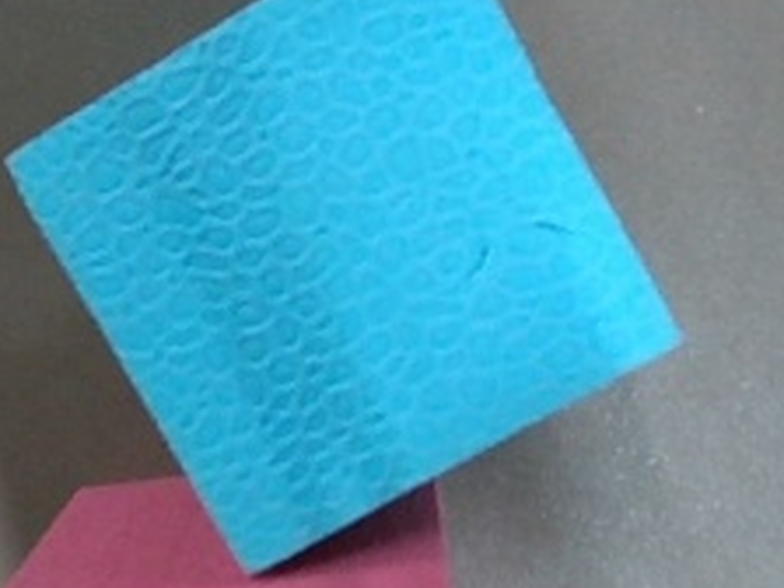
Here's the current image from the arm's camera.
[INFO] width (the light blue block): 57 millimetres.
